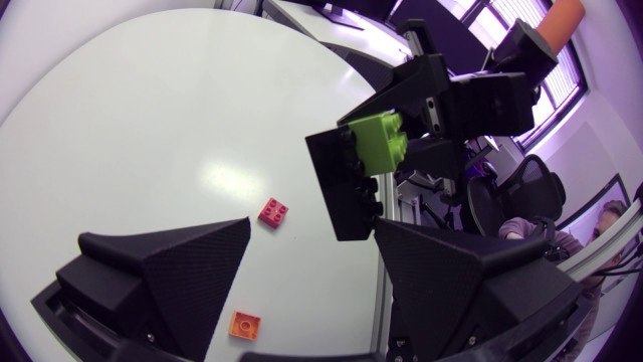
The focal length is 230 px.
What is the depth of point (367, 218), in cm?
11.7
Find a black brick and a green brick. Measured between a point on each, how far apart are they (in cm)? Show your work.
Black brick: at (346, 186), depth ≈ 11.4 cm
Green brick: at (380, 141), depth ≈ 11.3 cm
Offset in the image plane ≈ 2.9 cm
Depth offset = 11.4 - 11.3 = 0.1 cm
Straight-line distance = sqrt(offset in the image plane^2 + depth offset^2) = sqrt(2.9^2 + 0.1^2) = 2.9 cm
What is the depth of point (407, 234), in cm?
7.9
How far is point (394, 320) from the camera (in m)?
0.256
